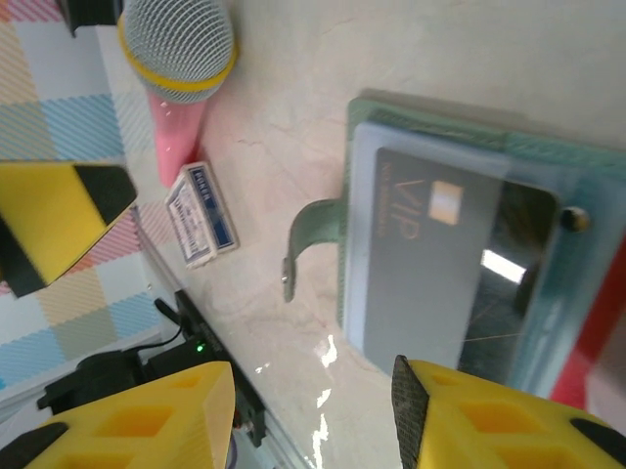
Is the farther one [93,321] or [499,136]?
[93,321]

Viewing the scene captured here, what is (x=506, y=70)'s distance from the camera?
0.305 ft

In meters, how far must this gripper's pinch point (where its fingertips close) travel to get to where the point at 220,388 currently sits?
0.024

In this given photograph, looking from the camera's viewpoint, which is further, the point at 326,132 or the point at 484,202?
the point at 326,132

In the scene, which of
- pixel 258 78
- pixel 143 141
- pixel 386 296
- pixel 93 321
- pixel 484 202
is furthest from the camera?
pixel 93 321

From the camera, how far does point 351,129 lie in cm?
14.3

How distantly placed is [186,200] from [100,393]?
0.648 feet

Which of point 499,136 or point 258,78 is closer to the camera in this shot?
point 499,136

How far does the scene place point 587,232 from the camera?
8.0 centimetres

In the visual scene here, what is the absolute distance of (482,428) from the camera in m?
0.070

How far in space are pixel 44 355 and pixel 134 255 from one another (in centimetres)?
21.6

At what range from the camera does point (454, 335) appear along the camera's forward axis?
0.388 ft

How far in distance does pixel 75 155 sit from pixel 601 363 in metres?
0.610

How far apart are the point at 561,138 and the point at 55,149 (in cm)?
59.2

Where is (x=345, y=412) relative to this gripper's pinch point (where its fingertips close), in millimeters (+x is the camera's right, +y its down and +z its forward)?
(20, 65, 124)

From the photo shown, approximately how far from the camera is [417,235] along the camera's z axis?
0.119 meters

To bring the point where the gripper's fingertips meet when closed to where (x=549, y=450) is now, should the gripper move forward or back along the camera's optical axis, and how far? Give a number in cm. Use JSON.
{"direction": "back", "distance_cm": 3.6}

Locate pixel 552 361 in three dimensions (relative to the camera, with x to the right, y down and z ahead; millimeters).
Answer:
(61, 31, 94)

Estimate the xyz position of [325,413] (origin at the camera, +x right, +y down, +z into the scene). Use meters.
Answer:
(0.011, 0.112, 0.240)

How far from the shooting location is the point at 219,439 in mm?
80

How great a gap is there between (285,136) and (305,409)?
187 mm

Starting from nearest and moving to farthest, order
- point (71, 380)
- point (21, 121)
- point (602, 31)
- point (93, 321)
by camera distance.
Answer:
point (602, 31)
point (71, 380)
point (21, 121)
point (93, 321)

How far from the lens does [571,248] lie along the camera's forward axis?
8.4cm

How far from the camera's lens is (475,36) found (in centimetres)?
9.6

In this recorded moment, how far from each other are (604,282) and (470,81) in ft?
0.191

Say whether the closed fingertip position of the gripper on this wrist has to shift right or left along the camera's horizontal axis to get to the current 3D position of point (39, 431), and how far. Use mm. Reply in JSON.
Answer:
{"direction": "left", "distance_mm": 45}

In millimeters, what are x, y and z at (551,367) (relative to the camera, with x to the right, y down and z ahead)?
(61, 33, 95)
